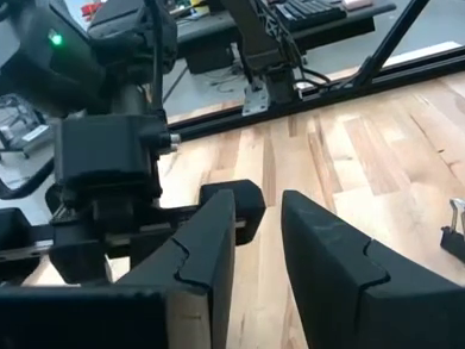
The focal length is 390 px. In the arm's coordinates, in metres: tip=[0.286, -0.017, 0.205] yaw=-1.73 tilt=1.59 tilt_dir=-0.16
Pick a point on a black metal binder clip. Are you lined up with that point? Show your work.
Black metal binder clip: pixel (459, 244)
Going straight down, the gripper lands: below the image
Gap right in the image ~ 0.146 m
Gap up in the image ~ 0.178 m
Image right, in the arm's axes = (cos(yaw), sin(yaw)) = (cos(-1.73), sin(-1.73)) = (-0.159, -0.987)
Image up, in the arm's axes = (-sin(yaw), cos(yaw)) = (0.987, -0.159)
Move = gap right * image right + gap up * image up = 0.146 * (-0.159, -0.987) + 0.178 * (0.987, -0.159) = (0.152, -0.172) m
New position = tip + move = (0.286, -0.017) + (0.152, -0.172) = (0.438, -0.189) m
Distance to move = sqrt(0.152**2 + (-0.172)**2) = 0.230 m
Lined up (within 0.02 m)? 0.230 >= 0.02, so no
